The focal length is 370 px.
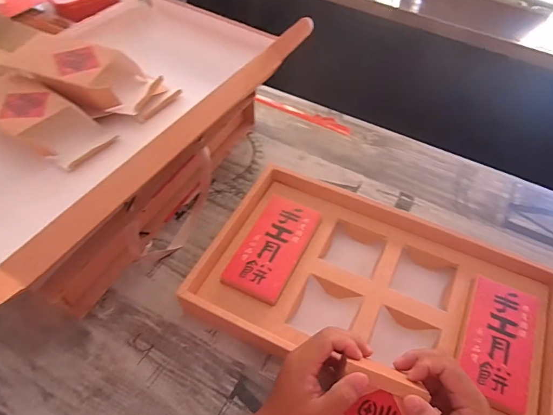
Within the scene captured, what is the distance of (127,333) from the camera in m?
0.505

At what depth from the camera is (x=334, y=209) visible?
61.2cm

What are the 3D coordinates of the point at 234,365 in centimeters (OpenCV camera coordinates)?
(-5.7, 21.6, 47.7)

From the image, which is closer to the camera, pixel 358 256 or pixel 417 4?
pixel 358 256

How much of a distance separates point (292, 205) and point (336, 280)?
0.140m

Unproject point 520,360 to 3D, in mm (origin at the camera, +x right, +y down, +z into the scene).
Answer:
(308, 194, 432)

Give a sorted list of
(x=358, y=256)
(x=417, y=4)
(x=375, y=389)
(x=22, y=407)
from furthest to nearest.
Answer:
(x=417, y=4) > (x=358, y=256) > (x=22, y=407) > (x=375, y=389)

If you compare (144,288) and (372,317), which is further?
(144,288)

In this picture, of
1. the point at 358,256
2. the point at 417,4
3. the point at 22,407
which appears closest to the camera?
the point at 22,407

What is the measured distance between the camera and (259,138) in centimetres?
78.1

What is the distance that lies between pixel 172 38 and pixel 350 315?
56.5 cm

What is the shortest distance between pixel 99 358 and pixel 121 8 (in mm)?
600

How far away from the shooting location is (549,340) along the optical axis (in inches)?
17.94

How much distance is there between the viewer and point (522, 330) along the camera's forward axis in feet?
1.494

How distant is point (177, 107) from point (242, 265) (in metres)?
0.269

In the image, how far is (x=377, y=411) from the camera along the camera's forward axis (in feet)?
1.105

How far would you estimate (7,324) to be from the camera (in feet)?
1.728

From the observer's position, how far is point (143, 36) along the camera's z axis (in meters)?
0.705

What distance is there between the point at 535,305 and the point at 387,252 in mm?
211

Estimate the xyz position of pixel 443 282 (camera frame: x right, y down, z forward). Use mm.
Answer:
(266, 122, 563)

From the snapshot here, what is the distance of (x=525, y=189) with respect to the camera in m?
0.701

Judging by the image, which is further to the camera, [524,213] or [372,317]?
[524,213]

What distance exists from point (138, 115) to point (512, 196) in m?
0.661
